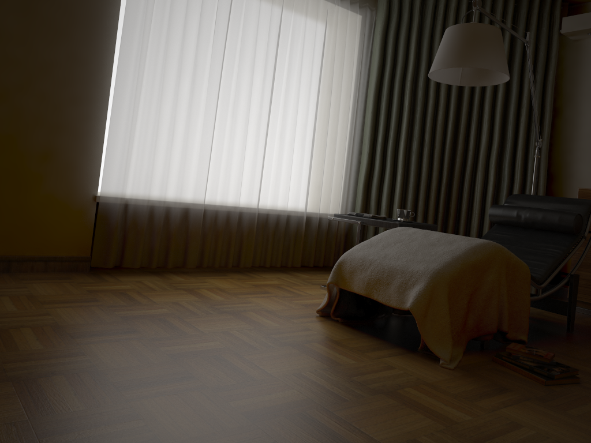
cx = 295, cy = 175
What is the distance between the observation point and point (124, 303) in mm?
2517

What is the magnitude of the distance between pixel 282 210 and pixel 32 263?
1.76 meters

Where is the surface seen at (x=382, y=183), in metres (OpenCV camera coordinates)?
(0.75, 0.07, 4.39)

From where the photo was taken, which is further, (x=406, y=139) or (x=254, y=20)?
(x=406, y=139)

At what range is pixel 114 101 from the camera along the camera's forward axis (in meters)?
3.14

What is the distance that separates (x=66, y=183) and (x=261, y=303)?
1.38 meters

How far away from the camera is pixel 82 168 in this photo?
312 centimetres

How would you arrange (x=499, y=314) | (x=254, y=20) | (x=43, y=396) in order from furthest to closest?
(x=254, y=20)
(x=499, y=314)
(x=43, y=396)

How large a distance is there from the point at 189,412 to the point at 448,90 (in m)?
3.64

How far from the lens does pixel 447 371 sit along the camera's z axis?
80.4 inches

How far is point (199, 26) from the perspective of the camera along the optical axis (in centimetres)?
343

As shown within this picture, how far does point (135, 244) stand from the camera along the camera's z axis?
3.25 meters

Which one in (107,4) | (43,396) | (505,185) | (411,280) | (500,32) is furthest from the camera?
(505,185)

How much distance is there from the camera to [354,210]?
444 cm

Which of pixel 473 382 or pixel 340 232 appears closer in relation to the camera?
pixel 473 382

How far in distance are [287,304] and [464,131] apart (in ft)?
7.58

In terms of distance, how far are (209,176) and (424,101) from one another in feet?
6.40

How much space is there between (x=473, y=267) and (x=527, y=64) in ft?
8.50

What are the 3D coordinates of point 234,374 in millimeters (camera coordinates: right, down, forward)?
(-212, 685, 1758)

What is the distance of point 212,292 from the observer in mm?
2978

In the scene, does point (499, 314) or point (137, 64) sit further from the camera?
point (137, 64)

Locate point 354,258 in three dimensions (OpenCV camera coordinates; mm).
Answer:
(298, 419, 2570)

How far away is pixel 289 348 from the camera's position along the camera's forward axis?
211 centimetres
